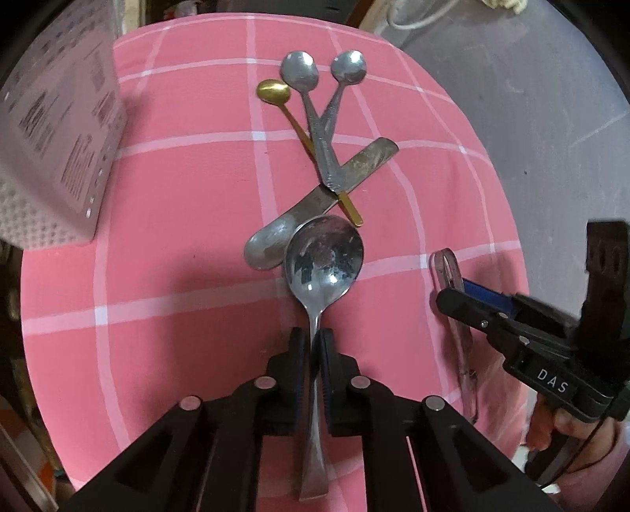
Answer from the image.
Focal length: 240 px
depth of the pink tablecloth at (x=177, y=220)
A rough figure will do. around 11 cm
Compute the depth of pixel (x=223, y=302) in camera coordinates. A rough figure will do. around 11 cm
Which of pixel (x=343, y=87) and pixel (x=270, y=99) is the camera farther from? pixel (x=343, y=87)
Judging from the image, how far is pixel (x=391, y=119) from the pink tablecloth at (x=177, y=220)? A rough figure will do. around 20 cm
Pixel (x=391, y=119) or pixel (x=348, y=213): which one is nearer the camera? pixel (x=348, y=213)
